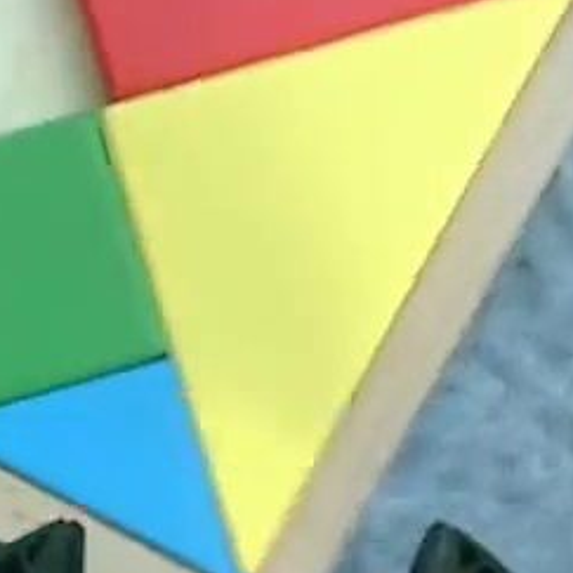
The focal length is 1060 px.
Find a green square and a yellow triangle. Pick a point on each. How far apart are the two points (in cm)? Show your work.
Green square: at (17, 293), depth ≈ 14.9 cm
Yellow triangle: at (295, 182), depth ≈ 14.9 cm
Offset across the image ≈ 4.2 cm
Depth offset = 14.9 - 14.9 = 0.0 cm
Total distance = sqrt(offset across the image^2 + depth offset^2) = sqrt(4.2^2 + 0.0^2) = 4.2 cm
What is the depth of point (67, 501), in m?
0.15
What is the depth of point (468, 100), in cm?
14.8
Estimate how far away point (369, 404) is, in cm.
15.1
